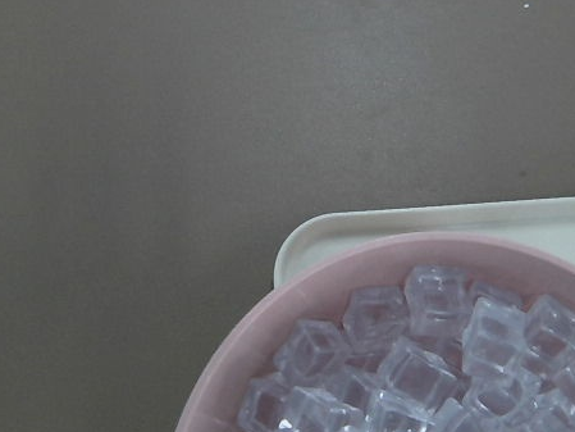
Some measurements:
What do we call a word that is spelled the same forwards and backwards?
A word that reads the same in both directions is called a palindrome.
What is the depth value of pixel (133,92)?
It's 363 mm away.
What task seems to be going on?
The robot or gripper may be about to pick up or scoop some clear cubes, though no action is visible yet.
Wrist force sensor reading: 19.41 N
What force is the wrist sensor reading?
The wrist force sensor reads 19.41 N.
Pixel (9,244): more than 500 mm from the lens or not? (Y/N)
N.
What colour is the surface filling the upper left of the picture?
Greyish brown
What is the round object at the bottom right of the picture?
It is a round container, like a bowl, holding clear cubes.
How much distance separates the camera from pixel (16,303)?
Looks like 321 mm.
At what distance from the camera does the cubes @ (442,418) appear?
That's 228 mm.
